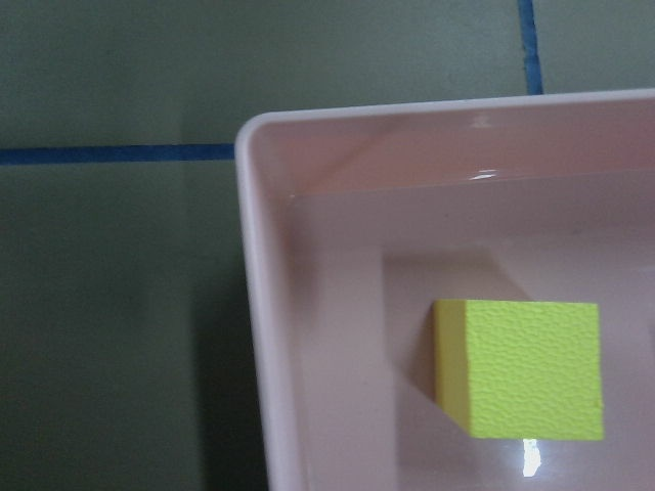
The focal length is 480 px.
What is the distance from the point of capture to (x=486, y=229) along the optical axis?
28.6 centimetres

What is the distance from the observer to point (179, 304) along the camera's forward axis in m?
0.28

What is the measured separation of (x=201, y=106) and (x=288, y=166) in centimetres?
9.4

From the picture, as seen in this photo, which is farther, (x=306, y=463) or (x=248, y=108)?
(x=248, y=108)

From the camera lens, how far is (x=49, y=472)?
0.888 ft

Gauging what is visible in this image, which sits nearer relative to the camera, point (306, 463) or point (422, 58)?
point (306, 463)

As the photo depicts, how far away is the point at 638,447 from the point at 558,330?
0.395 ft

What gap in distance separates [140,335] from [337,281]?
4.70 inches

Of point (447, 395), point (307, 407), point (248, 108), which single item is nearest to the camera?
point (447, 395)

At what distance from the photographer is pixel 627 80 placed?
300 mm

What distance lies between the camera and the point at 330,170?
0.817 ft

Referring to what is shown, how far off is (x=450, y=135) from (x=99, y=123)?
0.21 meters

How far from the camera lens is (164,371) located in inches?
10.91

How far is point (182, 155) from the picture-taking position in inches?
11.43

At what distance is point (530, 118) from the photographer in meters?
0.20

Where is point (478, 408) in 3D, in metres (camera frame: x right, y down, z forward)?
(0.068, 0.073, 0.215)

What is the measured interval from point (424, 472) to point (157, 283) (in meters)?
0.19

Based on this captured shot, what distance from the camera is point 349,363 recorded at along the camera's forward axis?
10.91 inches

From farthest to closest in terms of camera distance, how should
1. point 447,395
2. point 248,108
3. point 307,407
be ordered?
point 248,108 > point 307,407 > point 447,395

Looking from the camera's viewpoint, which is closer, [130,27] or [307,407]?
[307,407]

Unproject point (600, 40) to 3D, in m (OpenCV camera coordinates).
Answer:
(0.174, -0.133, 0.303)

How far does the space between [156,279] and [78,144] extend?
0.317 ft

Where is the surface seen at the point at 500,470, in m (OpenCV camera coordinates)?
(0.099, 0.127, 0.272)
